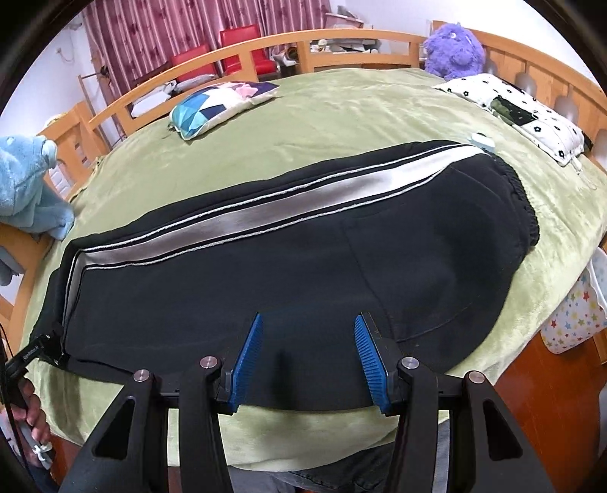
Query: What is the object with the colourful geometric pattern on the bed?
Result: It is a pillow.
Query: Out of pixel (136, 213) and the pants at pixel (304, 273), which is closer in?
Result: the pants at pixel (304, 273)
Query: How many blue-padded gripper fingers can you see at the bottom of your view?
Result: You can see two blue-padded gripper fingers.
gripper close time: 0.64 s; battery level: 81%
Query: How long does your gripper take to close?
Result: 0.64 s
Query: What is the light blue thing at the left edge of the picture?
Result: A stuffed toy
